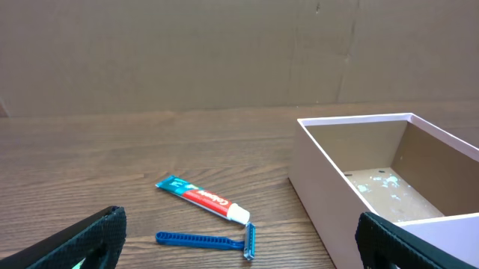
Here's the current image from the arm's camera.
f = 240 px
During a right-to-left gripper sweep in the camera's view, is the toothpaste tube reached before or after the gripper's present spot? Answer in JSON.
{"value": "after"}

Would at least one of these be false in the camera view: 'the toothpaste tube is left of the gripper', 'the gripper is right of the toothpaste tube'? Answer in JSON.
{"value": "no"}

